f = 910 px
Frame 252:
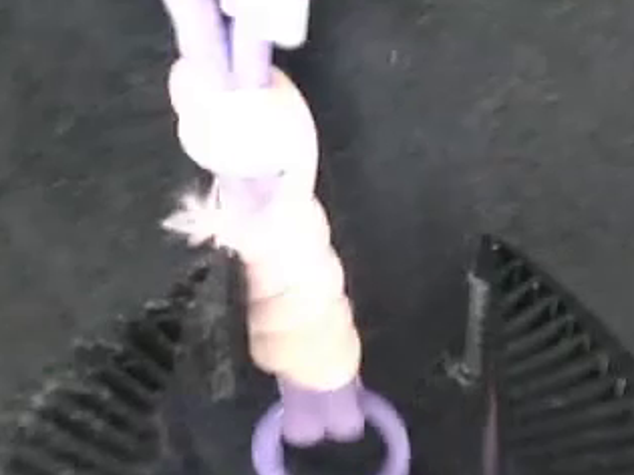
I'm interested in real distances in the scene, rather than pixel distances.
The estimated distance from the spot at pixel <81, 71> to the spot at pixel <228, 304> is 3.9 centimeters.
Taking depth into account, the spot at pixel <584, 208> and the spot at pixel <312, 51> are 4.9 centimeters apart.
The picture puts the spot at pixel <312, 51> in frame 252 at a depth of 12.8 centimeters.
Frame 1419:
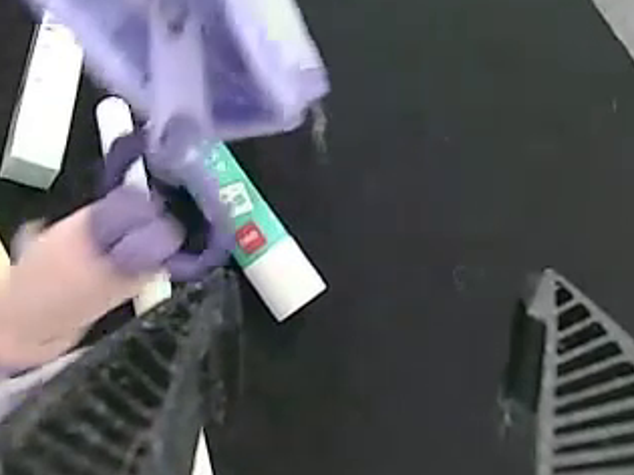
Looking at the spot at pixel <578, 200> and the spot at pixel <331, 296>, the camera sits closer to the spot at pixel <331, 296>.
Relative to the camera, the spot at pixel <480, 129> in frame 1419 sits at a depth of 39.9 centimeters.
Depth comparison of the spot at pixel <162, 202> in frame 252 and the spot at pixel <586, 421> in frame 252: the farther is the spot at pixel <162, 202> in frame 252.
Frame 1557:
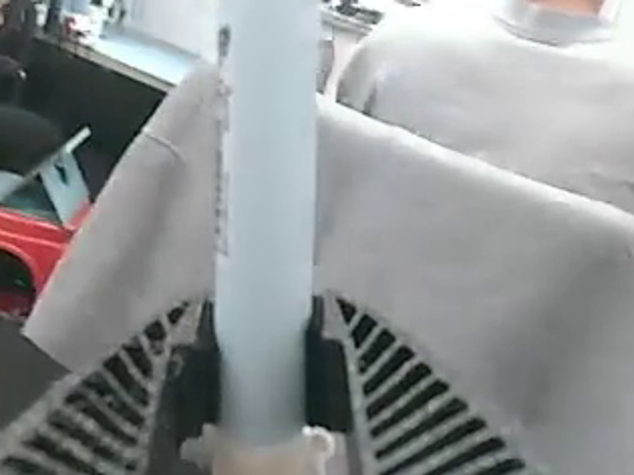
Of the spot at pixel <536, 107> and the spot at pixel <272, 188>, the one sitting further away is the spot at pixel <536, 107>.
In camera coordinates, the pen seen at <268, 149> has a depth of 12.2 centimeters.
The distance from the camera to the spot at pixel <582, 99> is 73.0 centimeters.
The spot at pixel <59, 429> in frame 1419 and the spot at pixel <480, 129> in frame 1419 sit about 32.4 centimeters from each other.
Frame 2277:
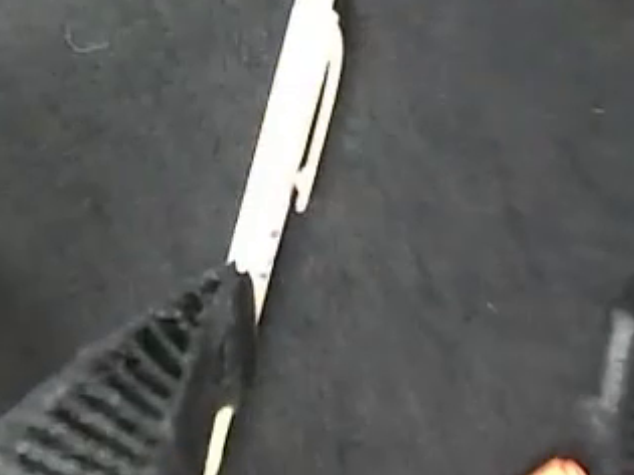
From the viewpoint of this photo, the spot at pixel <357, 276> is 22.6 centimeters away.
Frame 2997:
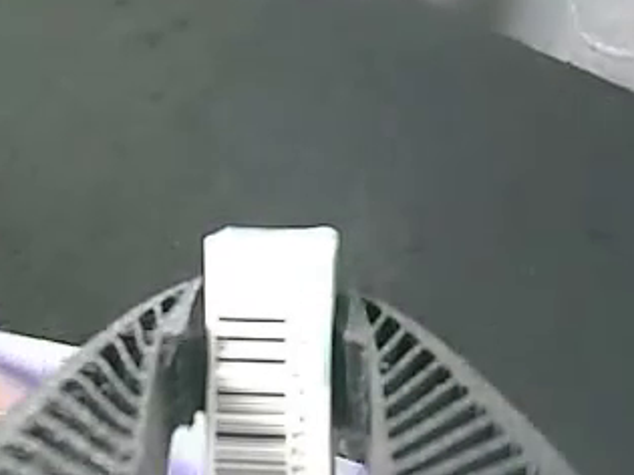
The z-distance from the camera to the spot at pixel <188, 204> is 43.3 centimeters.
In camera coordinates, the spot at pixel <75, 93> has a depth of 46.4 centimeters.
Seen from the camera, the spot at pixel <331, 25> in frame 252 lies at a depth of 12.6 centimeters.
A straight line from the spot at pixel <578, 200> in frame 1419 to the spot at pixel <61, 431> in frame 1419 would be 34.7 centimeters long.
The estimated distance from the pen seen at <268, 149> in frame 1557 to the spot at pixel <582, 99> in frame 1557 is 65.6 centimeters.
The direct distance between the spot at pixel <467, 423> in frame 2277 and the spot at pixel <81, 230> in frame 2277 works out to 11.1 centimeters.
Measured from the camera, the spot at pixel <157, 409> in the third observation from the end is 10.7 centimeters away.
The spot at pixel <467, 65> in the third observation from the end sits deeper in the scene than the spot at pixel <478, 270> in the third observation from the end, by 21.7 centimeters.
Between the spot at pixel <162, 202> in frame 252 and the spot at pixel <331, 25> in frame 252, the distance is 3.7 centimeters.
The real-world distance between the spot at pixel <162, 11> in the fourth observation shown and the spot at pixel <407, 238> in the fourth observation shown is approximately 8.2 centimeters.
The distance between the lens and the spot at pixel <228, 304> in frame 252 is 12.1 centimeters.
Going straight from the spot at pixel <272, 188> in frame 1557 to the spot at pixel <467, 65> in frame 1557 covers 67.4 centimeters.
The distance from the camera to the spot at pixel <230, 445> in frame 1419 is 28.8 centimeters.
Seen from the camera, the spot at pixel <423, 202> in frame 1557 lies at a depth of 57.3 centimeters.
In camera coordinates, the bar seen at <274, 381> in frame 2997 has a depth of 12.6 centimeters.
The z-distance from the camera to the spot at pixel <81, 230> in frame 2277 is 24.3 centimeters.
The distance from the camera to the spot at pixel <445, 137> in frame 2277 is 21.1 centimeters.
